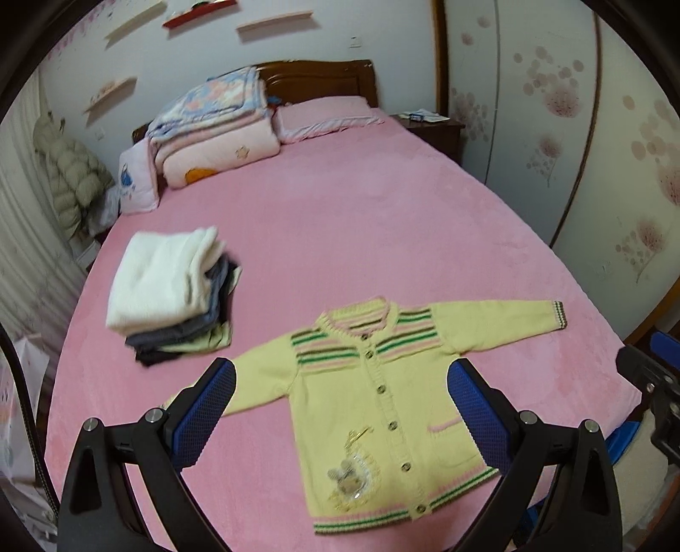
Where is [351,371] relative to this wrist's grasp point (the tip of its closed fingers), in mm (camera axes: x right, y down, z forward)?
(24, 112, 316)

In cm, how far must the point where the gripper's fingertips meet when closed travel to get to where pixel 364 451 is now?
30.8

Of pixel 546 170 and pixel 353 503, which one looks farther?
pixel 546 170

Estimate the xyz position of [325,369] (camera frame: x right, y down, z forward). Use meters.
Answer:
(-0.022, 0.144, 0.453)

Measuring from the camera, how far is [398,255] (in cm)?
62.4

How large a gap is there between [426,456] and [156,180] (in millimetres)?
1473

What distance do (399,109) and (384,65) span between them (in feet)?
1.25

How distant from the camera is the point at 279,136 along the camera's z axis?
1.25m

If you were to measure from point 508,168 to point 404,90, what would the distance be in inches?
38.07

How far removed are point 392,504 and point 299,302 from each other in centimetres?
43.5

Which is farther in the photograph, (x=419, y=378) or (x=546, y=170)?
(x=546, y=170)

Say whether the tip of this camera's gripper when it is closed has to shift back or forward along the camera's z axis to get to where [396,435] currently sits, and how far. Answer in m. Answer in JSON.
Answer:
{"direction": "forward", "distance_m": 0.224}

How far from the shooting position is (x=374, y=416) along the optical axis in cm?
38.6

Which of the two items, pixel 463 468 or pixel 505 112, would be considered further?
pixel 505 112

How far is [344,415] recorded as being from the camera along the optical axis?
39.4cm

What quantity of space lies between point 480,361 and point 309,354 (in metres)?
0.31

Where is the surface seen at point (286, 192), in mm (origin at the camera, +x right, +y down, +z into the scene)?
(-185, -343, 893)

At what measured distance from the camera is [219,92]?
893 millimetres

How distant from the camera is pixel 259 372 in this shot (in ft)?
1.49

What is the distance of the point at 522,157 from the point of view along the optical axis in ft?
3.62

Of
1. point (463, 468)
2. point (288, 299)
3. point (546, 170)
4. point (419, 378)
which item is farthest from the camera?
point (546, 170)

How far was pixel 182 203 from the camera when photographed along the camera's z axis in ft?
3.27

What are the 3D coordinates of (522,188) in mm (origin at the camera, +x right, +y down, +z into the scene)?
(1106, -595, 1204)

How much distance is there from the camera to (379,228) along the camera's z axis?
0.70 m

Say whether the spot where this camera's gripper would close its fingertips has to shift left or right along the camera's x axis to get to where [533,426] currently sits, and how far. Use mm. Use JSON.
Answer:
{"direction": "right", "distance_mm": 63}

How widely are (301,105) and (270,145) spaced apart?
520mm

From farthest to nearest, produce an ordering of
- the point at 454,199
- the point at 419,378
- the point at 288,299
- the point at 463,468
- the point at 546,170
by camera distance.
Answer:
the point at 546,170 → the point at 454,199 → the point at 288,299 → the point at 419,378 → the point at 463,468
